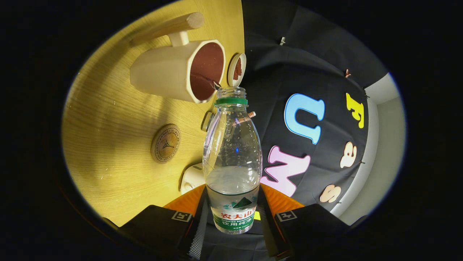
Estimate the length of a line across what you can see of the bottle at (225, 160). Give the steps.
Real size ≈ 5.6 cm
Opposite edges: (202, 160), (262, 160)
Size in pixels = 262 − 202 = 60 px
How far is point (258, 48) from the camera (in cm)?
66.8
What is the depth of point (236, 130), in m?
0.10
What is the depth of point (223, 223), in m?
0.10
